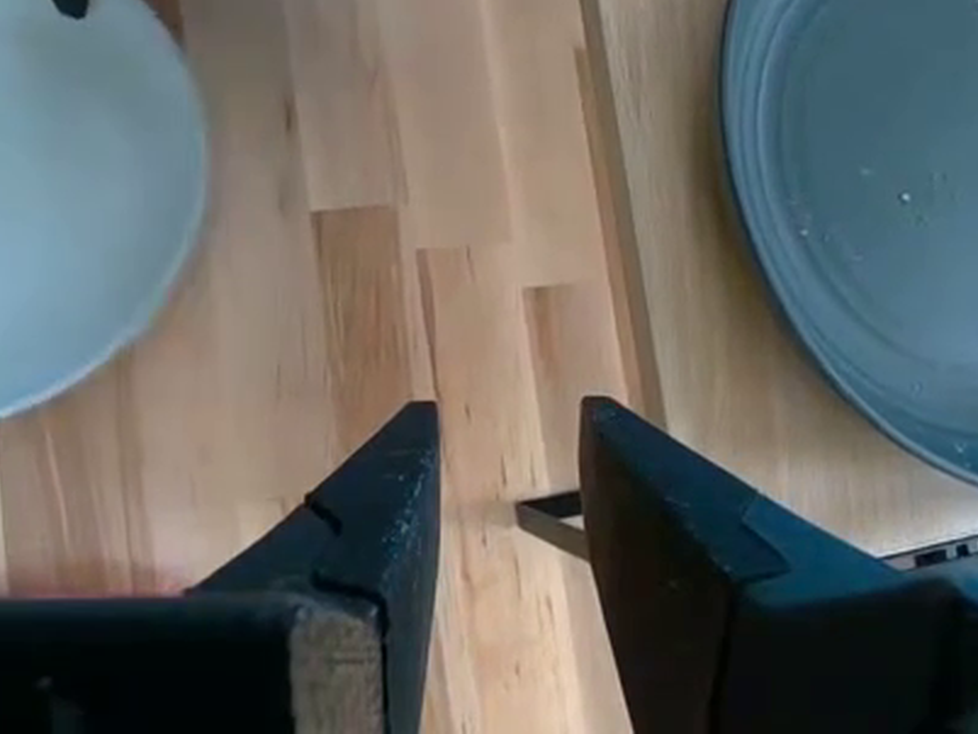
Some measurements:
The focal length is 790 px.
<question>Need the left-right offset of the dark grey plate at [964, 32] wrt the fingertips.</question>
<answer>It's 14.5cm right.</answer>
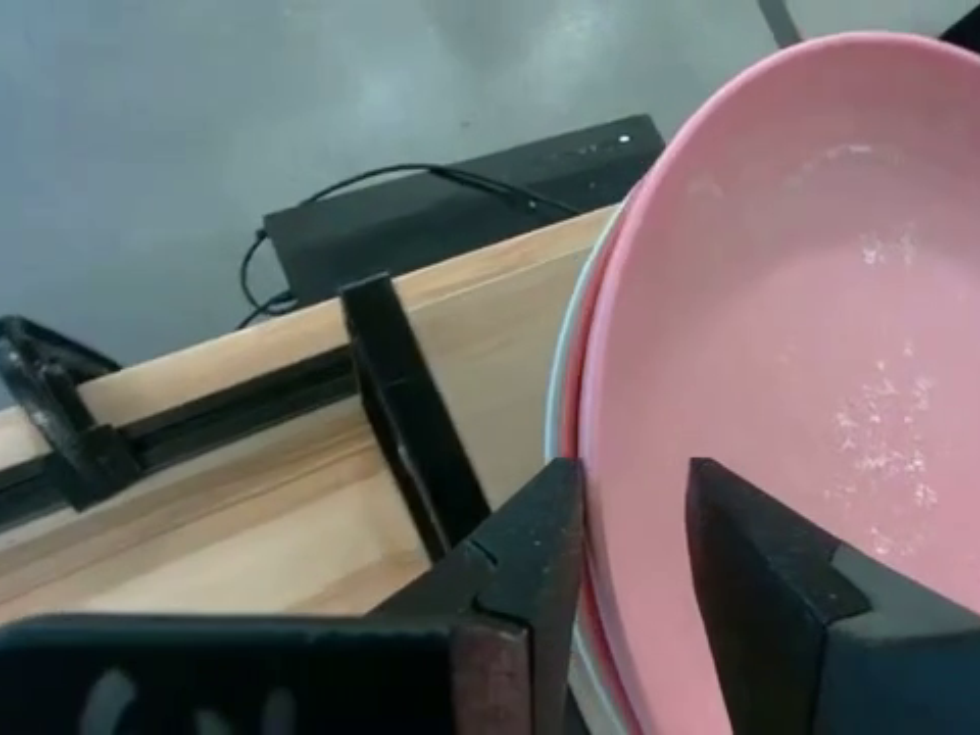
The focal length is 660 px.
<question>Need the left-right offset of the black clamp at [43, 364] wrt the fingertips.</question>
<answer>It's 21.7cm left.</answer>
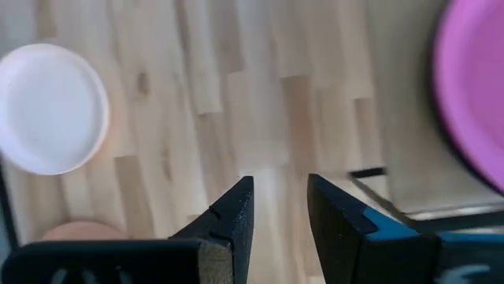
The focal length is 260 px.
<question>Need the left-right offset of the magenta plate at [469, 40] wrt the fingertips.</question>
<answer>It's 13.9cm right.</answer>
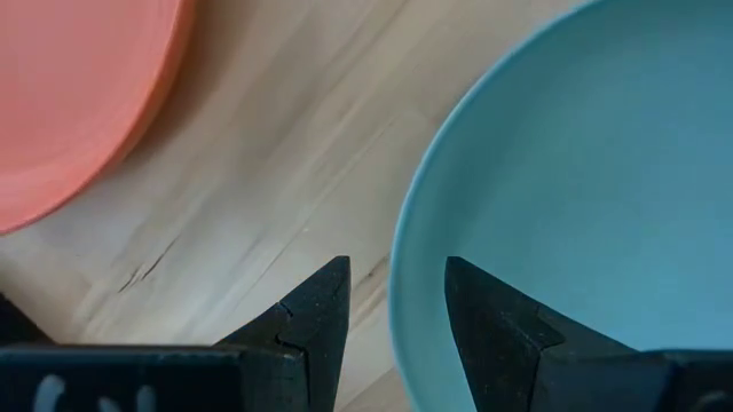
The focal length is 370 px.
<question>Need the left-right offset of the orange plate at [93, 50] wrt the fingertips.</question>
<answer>It's 10.9cm left.</answer>
